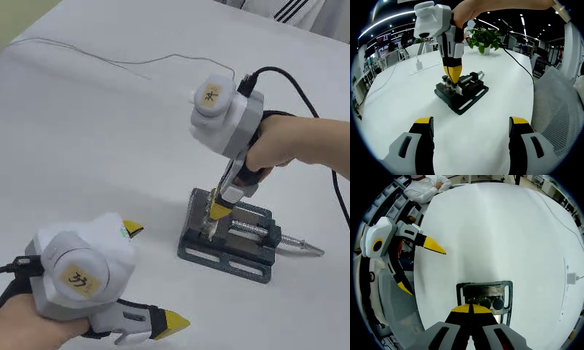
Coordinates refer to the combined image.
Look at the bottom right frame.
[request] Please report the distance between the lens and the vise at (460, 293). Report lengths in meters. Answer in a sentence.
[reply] The vise at (460, 293) has a depth from the camera of 0.187 m.
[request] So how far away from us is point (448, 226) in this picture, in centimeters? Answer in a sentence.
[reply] From the lens, point (448, 226) is about 22.1 cm away.
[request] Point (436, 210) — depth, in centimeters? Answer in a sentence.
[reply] In camera coordinates, point (436, 210) has a depth of 24.9 cm.
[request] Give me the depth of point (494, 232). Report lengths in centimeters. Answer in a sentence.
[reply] Measured from the camera, point (494, 232) is 18.8 cm away.
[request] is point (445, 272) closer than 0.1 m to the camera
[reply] no
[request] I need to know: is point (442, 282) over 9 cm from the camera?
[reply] yes
